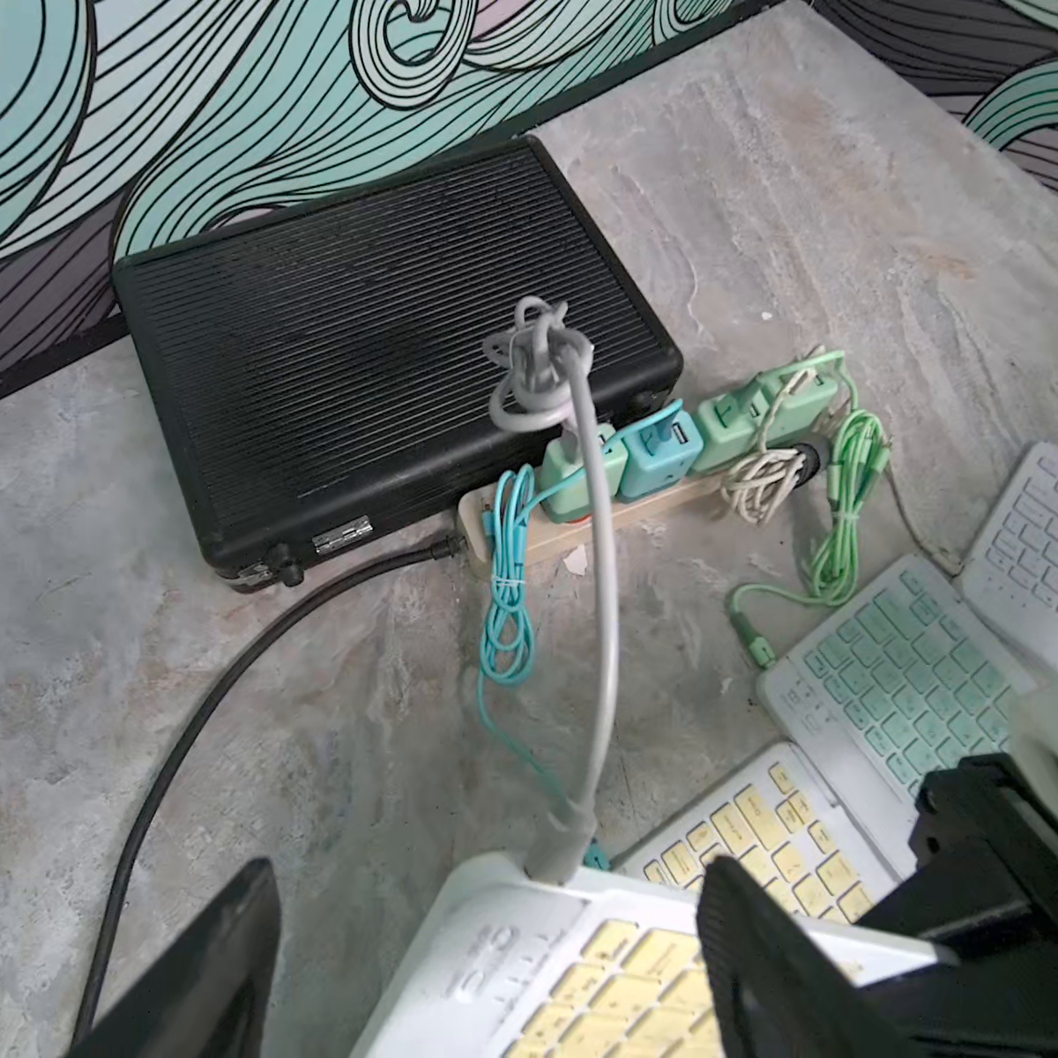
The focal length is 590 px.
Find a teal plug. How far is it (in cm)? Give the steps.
Position in the image: (667, 446)
Edges: (624, 473), (700, 435)
Apparent span = √((700 − 624)² + (473 − 435)²) = 85 px
Actual span ≈ 4.5 cm
Depth = focal length × actual span / apparent span = 590 × 4.5 / 85 = 31.2 cm
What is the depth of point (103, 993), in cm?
28.5
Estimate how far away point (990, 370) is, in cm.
45.1
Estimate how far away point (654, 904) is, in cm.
13.4
